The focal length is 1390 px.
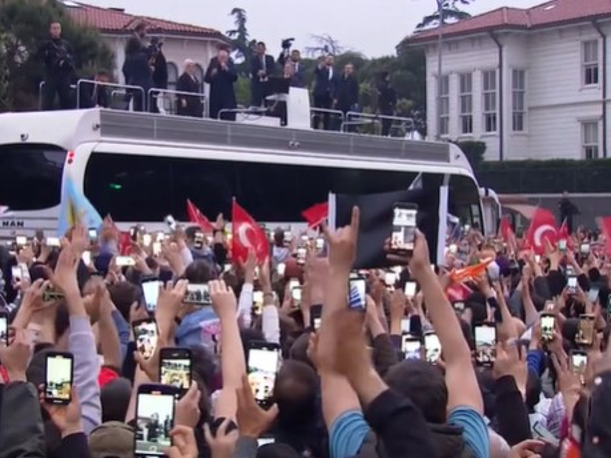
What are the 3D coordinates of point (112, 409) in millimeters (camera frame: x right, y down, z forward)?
(-770, 720, 5525)

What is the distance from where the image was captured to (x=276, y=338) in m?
7.70

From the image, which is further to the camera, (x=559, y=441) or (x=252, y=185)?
(x=252, y=185)

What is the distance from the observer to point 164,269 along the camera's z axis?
1153 centimetres

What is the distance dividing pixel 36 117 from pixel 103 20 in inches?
1442

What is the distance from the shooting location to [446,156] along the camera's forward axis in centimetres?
2850

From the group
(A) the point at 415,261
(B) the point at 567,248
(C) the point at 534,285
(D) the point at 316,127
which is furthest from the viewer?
(D) the point at 316,127

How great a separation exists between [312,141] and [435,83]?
34.4 m

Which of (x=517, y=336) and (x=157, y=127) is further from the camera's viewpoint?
(x=157, y=127)

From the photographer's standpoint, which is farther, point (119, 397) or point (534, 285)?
point (534, 285)

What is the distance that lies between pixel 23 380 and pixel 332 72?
22765 mm

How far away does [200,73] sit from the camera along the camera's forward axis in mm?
49701

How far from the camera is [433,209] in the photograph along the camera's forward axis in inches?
339

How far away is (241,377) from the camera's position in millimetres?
4911

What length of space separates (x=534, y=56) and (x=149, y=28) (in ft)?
51.4

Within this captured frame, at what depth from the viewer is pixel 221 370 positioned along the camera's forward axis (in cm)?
584

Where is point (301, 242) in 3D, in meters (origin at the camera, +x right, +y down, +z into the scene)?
(-0.05, 0.17, 16.53)

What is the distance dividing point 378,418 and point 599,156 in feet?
169

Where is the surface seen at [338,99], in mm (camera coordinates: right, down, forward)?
(660, -2574, 27512)

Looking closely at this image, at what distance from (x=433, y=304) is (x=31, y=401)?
1.39m

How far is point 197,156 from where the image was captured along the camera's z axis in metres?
22.4

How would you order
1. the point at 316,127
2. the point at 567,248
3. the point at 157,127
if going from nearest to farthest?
the point at 567,248
the point at 157,127
the point at 316,127

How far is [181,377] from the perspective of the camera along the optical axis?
5.43m
